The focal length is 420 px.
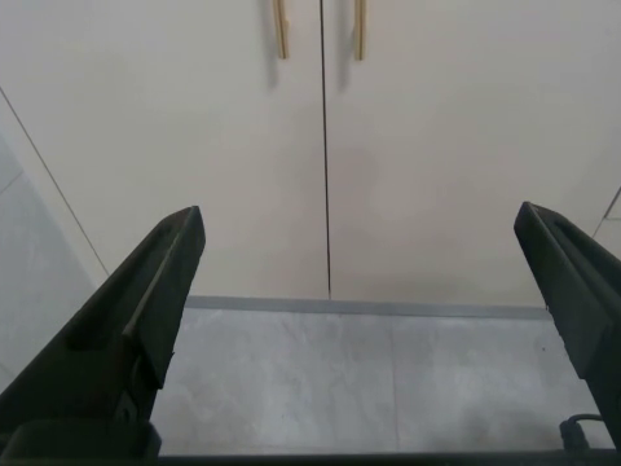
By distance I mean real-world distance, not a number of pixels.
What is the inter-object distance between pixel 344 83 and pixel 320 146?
0.301 ft

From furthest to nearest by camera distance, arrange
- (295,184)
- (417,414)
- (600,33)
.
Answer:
(417,414) → (295,184) → (600,33)

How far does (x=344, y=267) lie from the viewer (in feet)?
2.349

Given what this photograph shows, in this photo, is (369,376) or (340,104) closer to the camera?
(340,104)

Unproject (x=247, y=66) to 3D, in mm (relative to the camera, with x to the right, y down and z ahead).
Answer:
(-71, -190, 485)

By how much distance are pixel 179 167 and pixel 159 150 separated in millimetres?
34

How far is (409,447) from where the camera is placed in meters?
0.704

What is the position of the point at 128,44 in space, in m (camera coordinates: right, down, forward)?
(-0.203, -0.211, 0.481)

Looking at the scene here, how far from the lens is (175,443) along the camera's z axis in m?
0.732

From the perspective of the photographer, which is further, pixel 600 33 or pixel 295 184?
pixel 295 184

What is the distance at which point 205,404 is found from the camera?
0.776 m

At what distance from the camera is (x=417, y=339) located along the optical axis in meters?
0.842

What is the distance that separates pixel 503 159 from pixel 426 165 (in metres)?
0.101

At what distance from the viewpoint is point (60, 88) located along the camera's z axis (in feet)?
1.734

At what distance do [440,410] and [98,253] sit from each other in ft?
2.166

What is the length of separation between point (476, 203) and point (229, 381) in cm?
55.1

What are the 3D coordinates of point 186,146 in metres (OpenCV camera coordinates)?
(-0.164, -0.115, 0.570)

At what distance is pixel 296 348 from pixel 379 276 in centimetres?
24.7

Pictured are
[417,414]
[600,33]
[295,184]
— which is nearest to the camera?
[600,33]

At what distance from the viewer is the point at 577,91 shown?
1.541 feet

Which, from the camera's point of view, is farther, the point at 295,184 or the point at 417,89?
the point at 295,184

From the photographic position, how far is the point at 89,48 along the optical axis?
489 millimetres

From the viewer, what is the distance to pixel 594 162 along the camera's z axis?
532 mm
